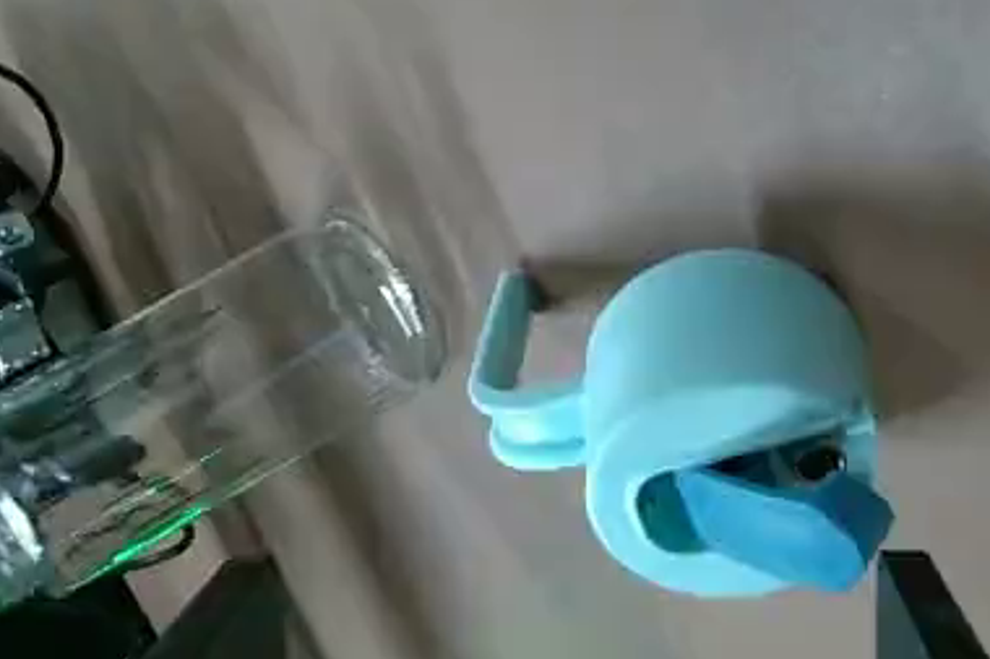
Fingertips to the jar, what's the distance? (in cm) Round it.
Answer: ~22 cm
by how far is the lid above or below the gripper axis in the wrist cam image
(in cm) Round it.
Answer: Up: 1 cm
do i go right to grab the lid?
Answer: Yes
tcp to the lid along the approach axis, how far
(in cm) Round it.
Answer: ~4 cm
